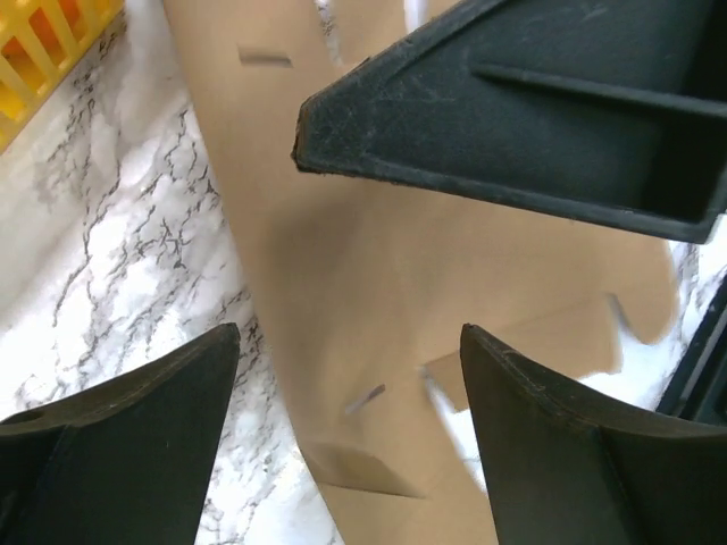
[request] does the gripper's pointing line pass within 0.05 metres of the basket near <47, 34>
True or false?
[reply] false
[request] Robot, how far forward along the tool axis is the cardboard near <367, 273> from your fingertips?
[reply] In the pointing direction, the distance still to close between the jaws and the cardboard near <367, 273> is 8.0 centimetres.
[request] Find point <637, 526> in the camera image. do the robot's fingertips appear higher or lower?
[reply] In the camera image, the robot's fingertips appear higher than point <637, 526>.
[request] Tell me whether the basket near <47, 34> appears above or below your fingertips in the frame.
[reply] The basket near <47, 34> appears above the fingertips in the frame.
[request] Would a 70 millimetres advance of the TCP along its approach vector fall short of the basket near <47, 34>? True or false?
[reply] true
